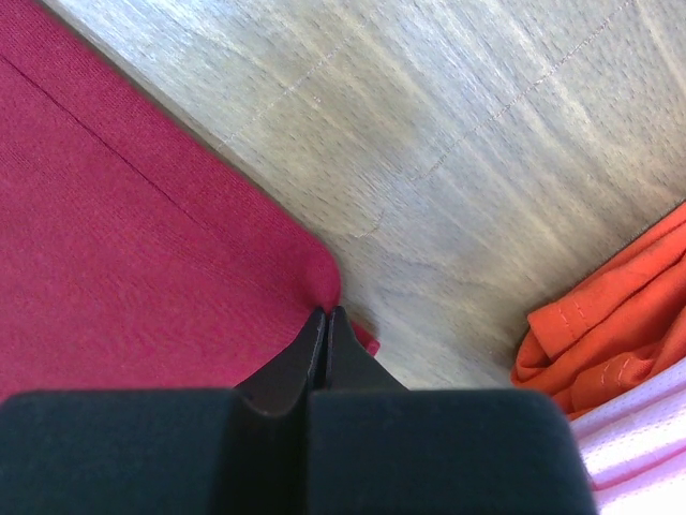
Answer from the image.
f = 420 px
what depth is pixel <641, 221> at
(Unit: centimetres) That's 14.6 cm.
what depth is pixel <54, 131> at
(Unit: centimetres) That's 11.9 cm.
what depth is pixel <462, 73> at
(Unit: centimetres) That's 12.0 cm.
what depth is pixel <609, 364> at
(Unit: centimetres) That's 12.9 cm.
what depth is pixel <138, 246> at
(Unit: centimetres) That's 13.8 cm.
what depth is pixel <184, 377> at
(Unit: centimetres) That's 16.6 cm.
